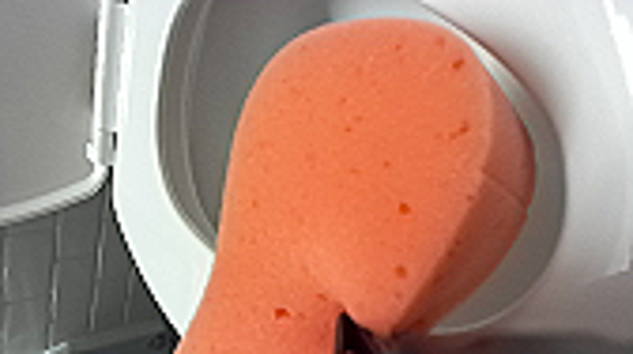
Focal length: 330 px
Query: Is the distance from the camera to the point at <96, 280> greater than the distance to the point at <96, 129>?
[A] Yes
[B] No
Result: [A]
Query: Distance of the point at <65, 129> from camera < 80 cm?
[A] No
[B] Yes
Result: [B]
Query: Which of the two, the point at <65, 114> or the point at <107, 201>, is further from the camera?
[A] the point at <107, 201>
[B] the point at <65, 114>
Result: [A]
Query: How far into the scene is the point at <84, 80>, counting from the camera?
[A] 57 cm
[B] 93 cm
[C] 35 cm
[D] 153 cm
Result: [C]
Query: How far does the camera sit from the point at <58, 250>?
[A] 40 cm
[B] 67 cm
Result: [B]
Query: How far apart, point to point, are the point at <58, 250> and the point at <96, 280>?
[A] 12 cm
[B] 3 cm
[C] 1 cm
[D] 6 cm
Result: [A]
